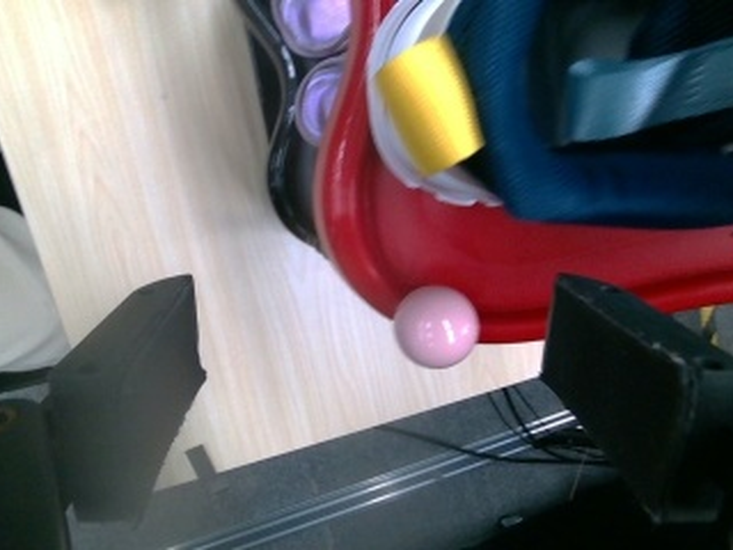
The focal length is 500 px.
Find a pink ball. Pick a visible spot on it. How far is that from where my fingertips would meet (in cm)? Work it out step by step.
Where the fingertips would meet: at (368, 303), depth ~ 11.2 cm
Pink ball: at (436, 324), depth ~ 17.8 cm
Forward = object depth - fingertip depth = 17.8 - 11.2 = 6.6 cm
Right of the fingertips ~ 2.9 cm
Down from the fingertips ~ 1.1 cm
Straight-line distance = sqrt(forward**2 + right**2 + down**2) = sqrt(6.6**2 + 2.9**2 + 1.1**2) = 7.3 cm
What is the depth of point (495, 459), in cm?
140.8
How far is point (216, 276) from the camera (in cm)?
50.6
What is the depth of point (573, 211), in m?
0.11
